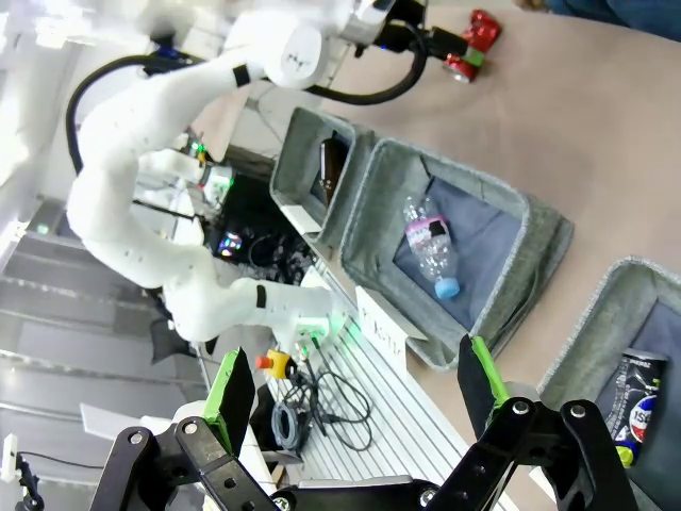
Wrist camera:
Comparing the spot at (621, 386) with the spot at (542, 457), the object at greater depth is the spot at (621, 386).
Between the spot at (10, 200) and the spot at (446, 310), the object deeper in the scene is the spot at (10, 200).
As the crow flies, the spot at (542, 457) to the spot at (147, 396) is 401.6 centimeters.
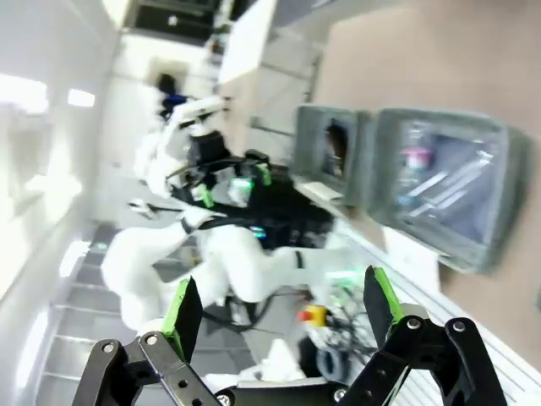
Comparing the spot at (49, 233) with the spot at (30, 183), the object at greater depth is the spot at (49, 233).
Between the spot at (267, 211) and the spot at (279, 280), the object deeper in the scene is the spot at (267, 211).
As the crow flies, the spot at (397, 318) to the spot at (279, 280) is 78.2 centimeters.
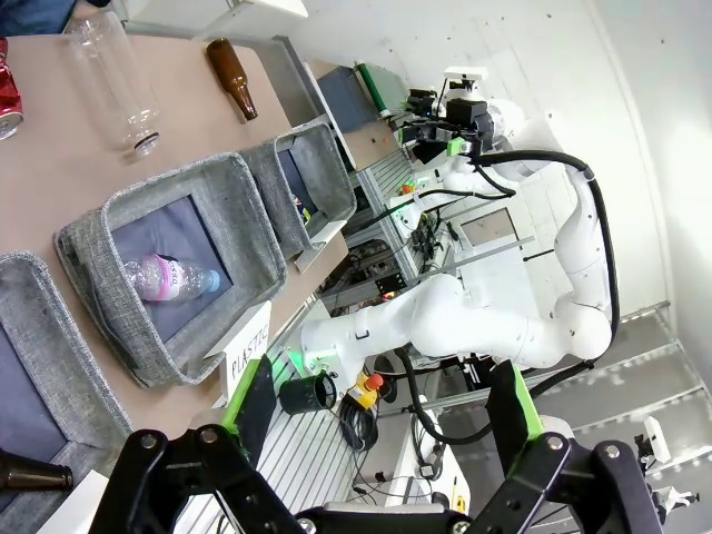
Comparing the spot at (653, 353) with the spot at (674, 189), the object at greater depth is the spot at (653, 353).
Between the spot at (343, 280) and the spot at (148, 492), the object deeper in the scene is the spot at (343, 280).
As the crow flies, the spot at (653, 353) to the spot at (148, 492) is 405.3 centimeters.
